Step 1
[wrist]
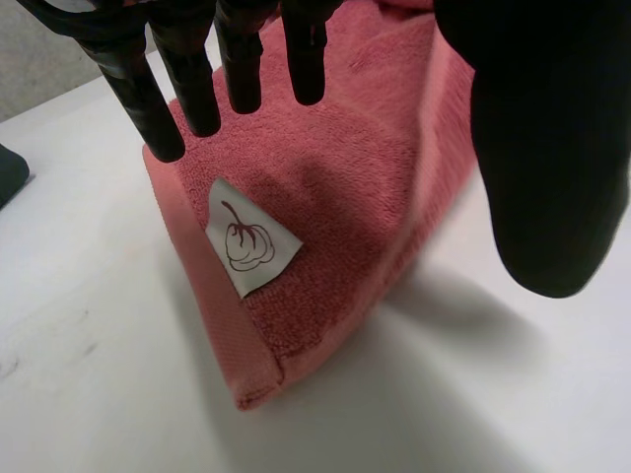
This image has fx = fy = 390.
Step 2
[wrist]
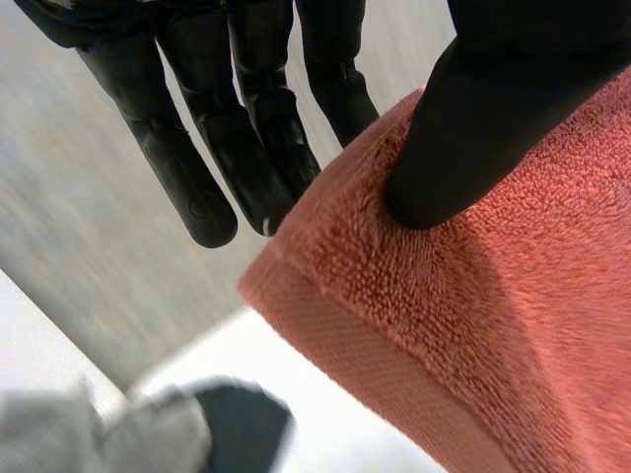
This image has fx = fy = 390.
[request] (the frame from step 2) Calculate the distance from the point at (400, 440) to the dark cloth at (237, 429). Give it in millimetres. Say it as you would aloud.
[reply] One hundred fifty-nine millimetres.
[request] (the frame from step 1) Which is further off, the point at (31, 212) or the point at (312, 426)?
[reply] The point at (31, 212).
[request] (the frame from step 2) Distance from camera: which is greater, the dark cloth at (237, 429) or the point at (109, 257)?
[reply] The point at (109, 257).
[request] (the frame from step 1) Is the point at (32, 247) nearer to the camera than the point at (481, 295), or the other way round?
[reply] The point at (481, 295).
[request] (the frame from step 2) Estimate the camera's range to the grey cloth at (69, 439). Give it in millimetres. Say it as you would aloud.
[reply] Three hundred thirty-eight millimetres.
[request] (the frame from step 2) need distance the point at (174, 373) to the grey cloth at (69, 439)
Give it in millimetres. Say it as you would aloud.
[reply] Three hundred fifty-six millimetres.
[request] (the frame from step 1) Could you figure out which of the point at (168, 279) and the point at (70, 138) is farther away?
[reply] The point at (70, 138).
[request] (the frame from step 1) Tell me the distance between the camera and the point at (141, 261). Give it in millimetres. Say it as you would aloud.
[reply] Two hundred one millimetres.
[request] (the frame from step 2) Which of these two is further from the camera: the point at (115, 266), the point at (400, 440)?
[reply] The point at (115, 266).
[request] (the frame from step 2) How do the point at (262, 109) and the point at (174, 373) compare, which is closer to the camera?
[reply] The point at (262, 109).
